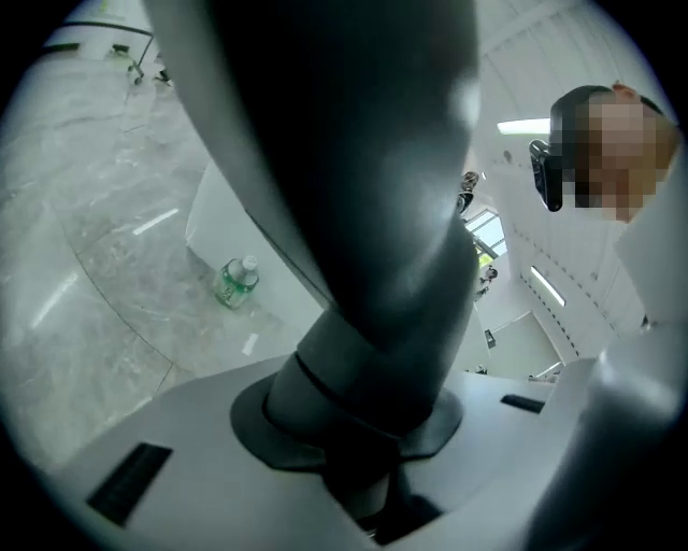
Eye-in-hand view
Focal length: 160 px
Tell me how far it is between the green bottle at column 234, row 283 and the spot at column 239, row 343.
(A) 41.4 cm
(B) 189.6 cm
(C) 19.3 cm
(D) 88.6 cm
(C) 19.3 cm
The green bottle at column 234, row 283 is how far from the camera?
(A) 19.5 cm
(B) 10.6 cm
(C) 65.9 cm
(D) 35.9 cm
(D) 35.9 cm
Tell me if the spot at column 474, row 221 is nearer to the camera than 200 cm.
(A) Yes
(B) No
(B) No
Need depth of the spot at column 198, row 221 from the camera.
(A) 36.4 cm
(B) 14.1 cm
(C) 58.4 cm
(D) 22.7 cm
(A) 36.4 cm
Can you tell me whether the spot at column 239, row 343 or the spot at column 291, row 325 is closer to the camera?
(A) the spot at column 239, row 343
(B) the spot at column 291, row 325
(A) the spot at column 239, row 343
Check whether the distance from the camera to the spot at column 277, row 295 exceeds 40 cm.
(A) No
(B) Yes
(B) Yes
Report the depth value at the spot at column 230, row 340.
(A) 24.9 cm
(B) 39.4 cm
(B) 39.4 cm
Estimate the camera's range to the spot at column 212, row 253.
(A) 41.5 cm
(B) 21.3 cm
(A) 41.5 cm
